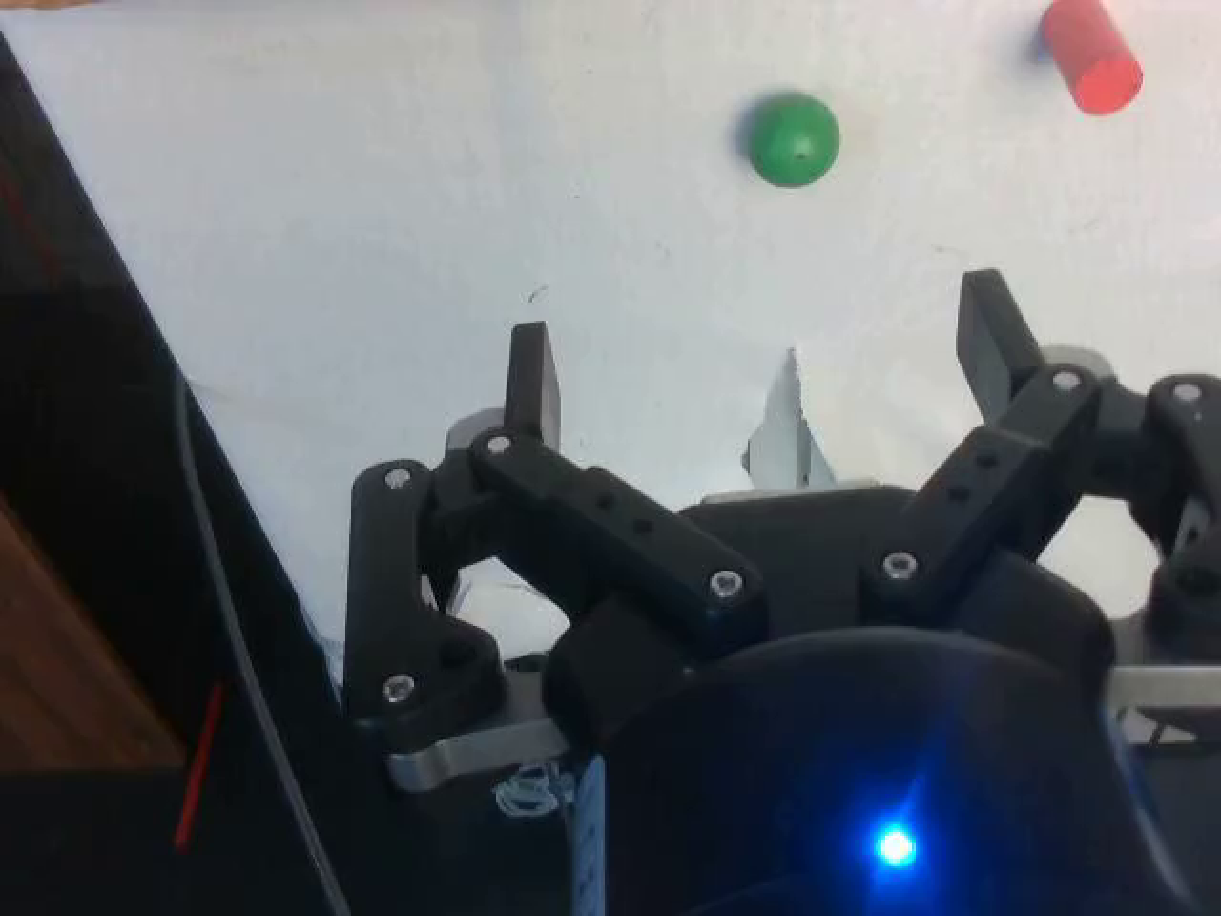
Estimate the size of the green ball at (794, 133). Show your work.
Actual size ~ 4.3 cm
Edge pixels: (794, 92), (794, 186)
Apparent size = 186 - 92 = 94 px
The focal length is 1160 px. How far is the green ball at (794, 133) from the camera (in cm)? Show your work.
Depth = focal length * actual size / apparent size = 1160 * 4.3 / 94 = 53.1 cm
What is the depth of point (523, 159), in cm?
59.8
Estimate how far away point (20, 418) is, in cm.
142.9
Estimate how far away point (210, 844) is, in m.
1.204
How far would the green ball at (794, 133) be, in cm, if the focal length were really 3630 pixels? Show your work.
Depth = focal length * actual size / apparent size = 3630 * 4.3 / 94 = 166.1 cm
